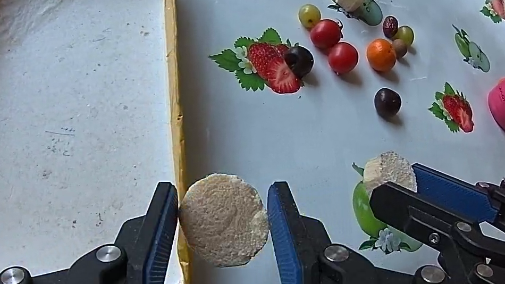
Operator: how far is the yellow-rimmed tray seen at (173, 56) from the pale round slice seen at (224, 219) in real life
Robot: Estimated: 13.4 centimeters.
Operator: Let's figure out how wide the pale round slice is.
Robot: roughly 3.2 centimeters
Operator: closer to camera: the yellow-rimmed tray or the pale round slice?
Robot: That's the pale round slice.
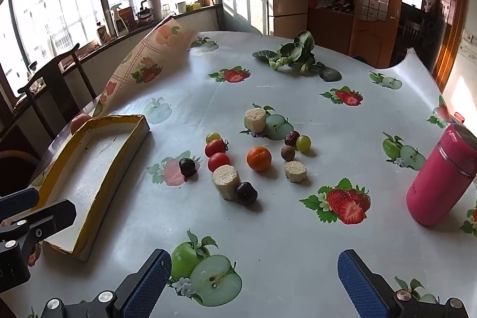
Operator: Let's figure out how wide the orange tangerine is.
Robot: roughly 3.6 centimeters
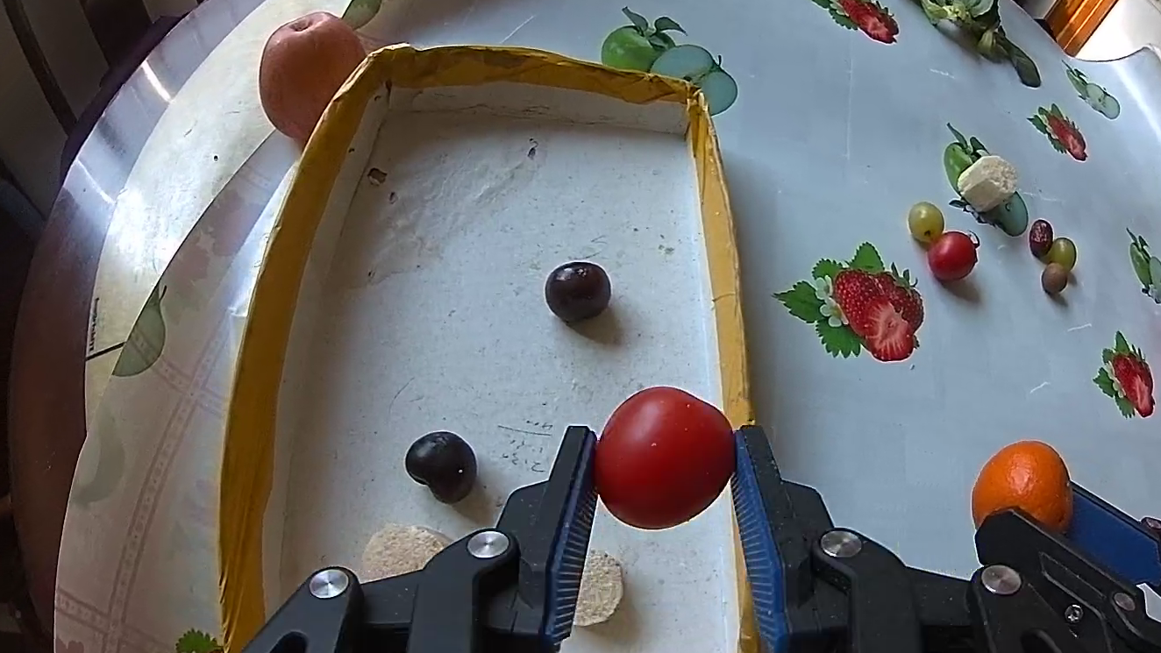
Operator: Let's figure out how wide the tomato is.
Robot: roughly 2.9 centimeters
